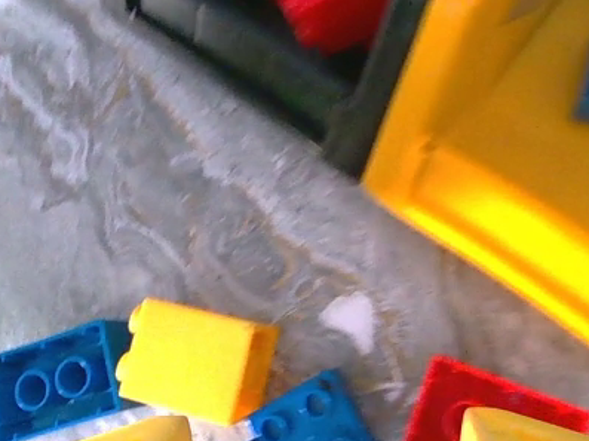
Input: In standard pixel coordinates, does the studded blue lego located at (312,435) have a smaller x-coordinate than the red lego located at (439,410)?
Output: Yes.
Input: Seen through the front of a slide of this image, which side holds the red lego located at (439,410), right or left?
Output: Right.
